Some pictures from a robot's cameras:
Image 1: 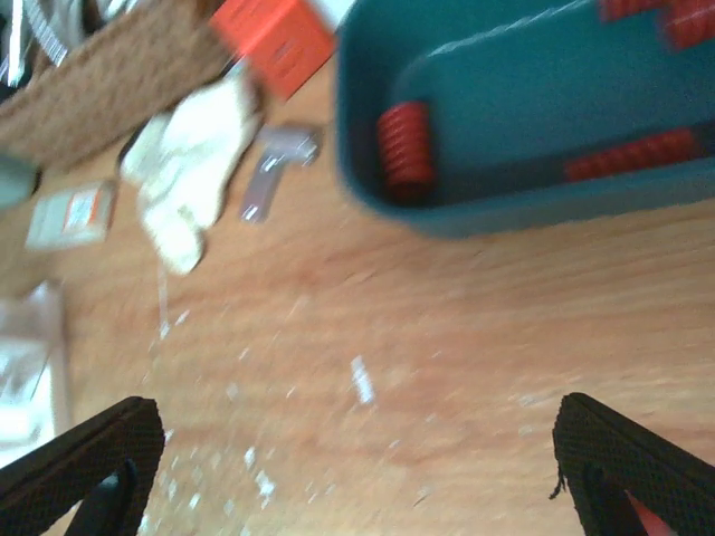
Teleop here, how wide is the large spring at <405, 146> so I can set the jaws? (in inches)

1.3

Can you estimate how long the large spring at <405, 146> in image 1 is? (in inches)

2.3

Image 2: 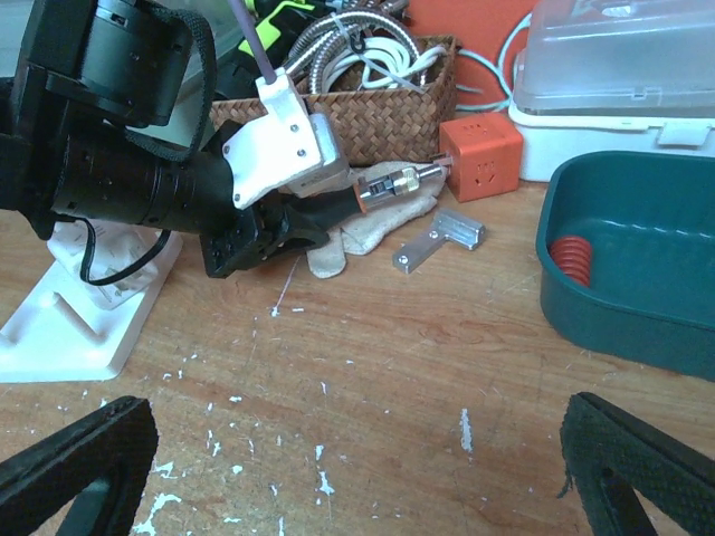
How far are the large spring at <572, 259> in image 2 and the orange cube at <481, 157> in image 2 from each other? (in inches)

5.0

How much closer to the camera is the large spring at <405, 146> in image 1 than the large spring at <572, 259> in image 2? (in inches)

2.1

